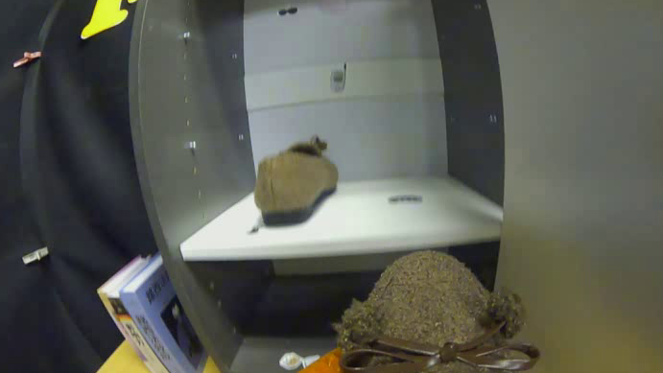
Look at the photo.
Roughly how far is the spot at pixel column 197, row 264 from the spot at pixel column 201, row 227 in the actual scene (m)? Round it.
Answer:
approx 0.05 m
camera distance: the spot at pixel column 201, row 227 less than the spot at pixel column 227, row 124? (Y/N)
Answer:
Y
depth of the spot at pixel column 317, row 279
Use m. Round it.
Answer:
Around 0.57 m.
